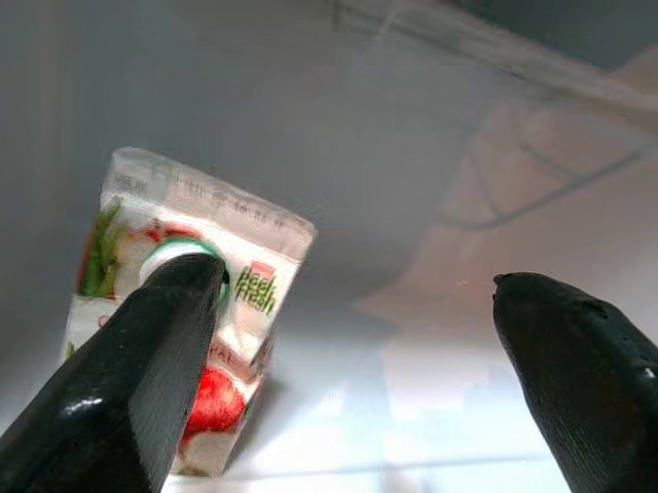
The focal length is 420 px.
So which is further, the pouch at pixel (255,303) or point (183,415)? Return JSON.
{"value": "pouch at pixel (255,303)"}
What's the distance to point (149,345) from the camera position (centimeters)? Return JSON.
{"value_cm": 6.2}
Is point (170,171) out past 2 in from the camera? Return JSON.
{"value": true}
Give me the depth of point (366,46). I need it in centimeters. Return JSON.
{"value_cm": 27.7}
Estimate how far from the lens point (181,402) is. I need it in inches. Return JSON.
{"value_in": 2.9}
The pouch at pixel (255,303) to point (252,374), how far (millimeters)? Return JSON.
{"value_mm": 28}
